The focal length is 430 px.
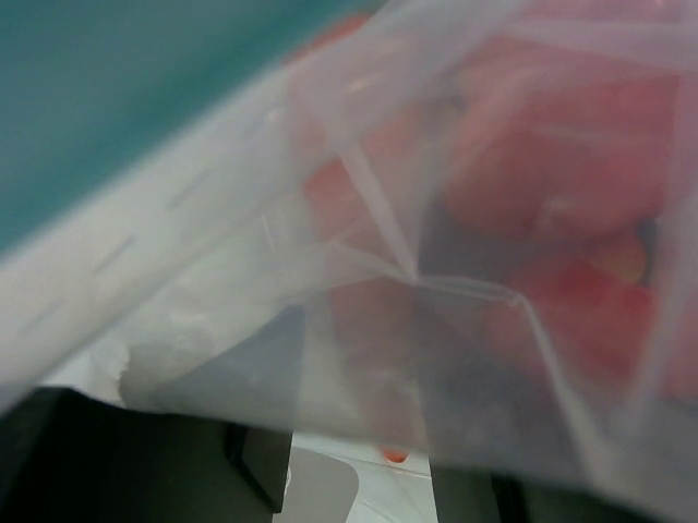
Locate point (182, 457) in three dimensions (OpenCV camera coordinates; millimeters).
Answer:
(-22, 25, 54)

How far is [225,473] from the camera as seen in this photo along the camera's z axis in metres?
0.070

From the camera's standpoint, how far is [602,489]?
4.1 cm

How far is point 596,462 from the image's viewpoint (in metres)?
0.042

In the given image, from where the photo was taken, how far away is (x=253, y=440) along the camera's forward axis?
86 mm

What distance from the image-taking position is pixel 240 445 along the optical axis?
77 millimetres

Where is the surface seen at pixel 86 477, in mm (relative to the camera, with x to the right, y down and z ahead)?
(-26, 21, 40)

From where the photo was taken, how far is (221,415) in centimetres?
6.8

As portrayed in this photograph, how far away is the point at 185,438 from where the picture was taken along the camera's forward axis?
0.054m

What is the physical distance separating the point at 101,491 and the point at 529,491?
2.05 inches

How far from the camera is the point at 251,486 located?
0.279ft

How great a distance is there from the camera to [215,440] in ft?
0.212

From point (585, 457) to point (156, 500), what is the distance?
0.051m

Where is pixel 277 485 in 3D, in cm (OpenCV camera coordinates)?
(-2.0, 5.8, 11.0)

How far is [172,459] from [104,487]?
1.1 centimetres

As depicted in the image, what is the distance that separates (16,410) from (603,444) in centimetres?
5.2
